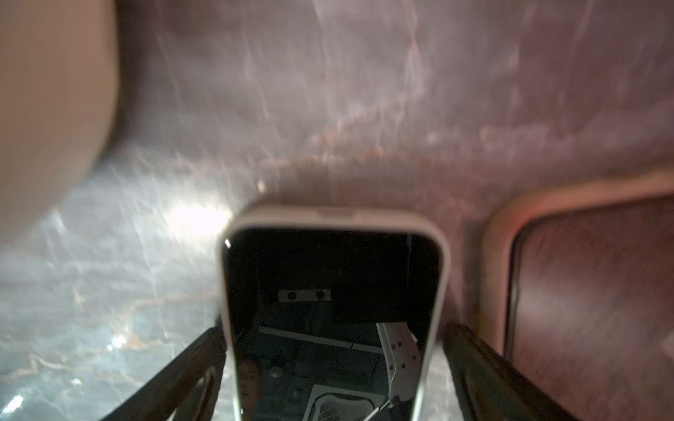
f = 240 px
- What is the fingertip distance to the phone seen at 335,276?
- roughly 3.2 cm
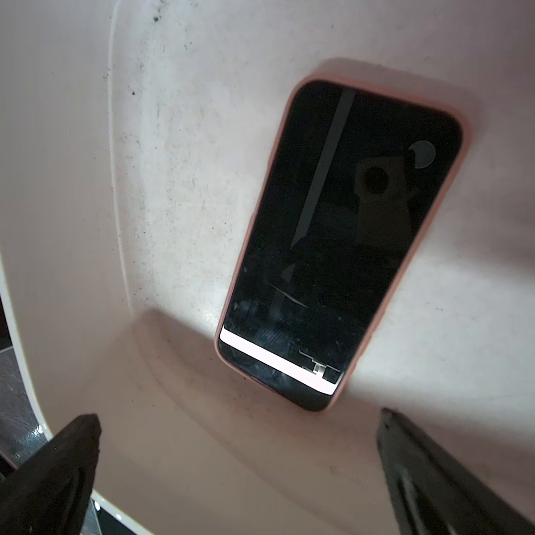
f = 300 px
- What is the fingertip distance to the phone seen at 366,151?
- roughly 12.2 cm
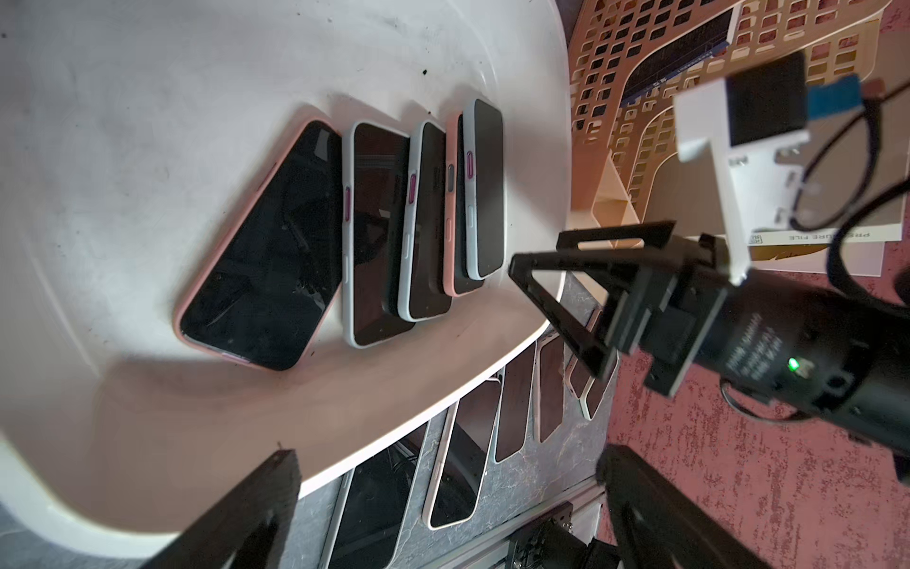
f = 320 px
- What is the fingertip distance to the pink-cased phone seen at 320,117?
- roughly 20.9 cm
